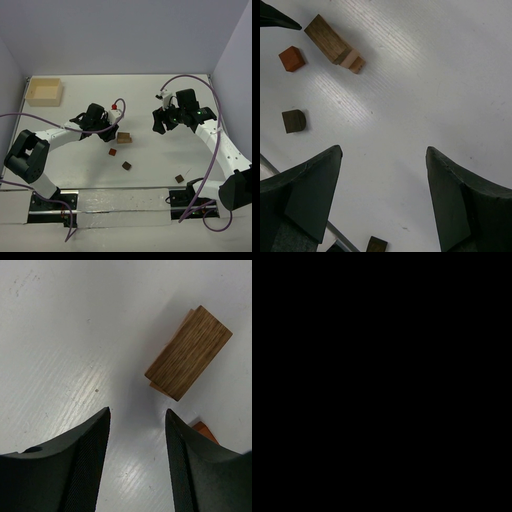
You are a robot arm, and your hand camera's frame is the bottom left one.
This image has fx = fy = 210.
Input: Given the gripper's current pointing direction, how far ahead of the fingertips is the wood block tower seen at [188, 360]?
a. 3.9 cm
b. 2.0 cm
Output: b
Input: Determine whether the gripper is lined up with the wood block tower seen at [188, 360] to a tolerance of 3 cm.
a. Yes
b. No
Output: b
